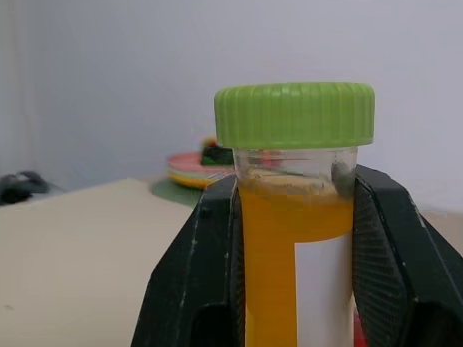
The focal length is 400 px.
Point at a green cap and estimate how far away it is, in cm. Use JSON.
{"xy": [280, 115], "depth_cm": 7.1}
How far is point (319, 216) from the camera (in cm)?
7.7
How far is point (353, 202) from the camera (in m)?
0.08
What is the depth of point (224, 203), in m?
0.08
